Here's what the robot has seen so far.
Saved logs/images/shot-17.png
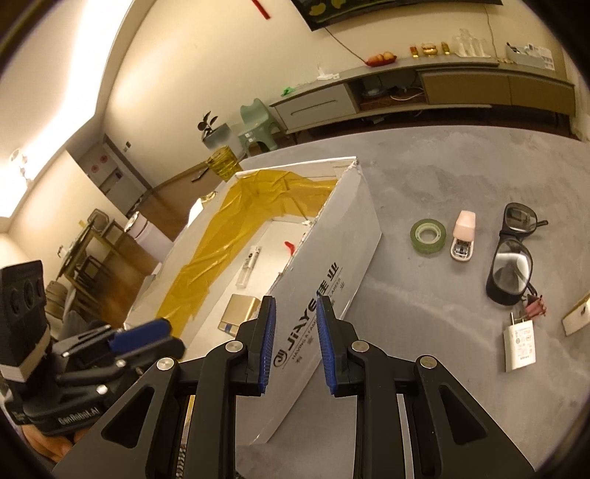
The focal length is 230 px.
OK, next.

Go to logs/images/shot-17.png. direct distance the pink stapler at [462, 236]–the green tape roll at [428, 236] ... 6 centimetres.
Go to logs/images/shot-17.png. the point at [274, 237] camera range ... 40 centimetres.
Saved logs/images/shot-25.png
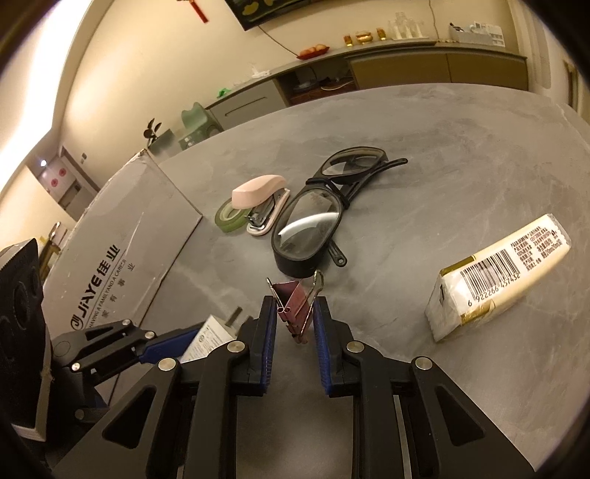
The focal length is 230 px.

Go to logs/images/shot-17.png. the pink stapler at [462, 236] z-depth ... 19 centimetres.
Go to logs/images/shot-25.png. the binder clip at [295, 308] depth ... 11 centimetres.
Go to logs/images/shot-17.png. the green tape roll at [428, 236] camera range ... 25 centimetres.
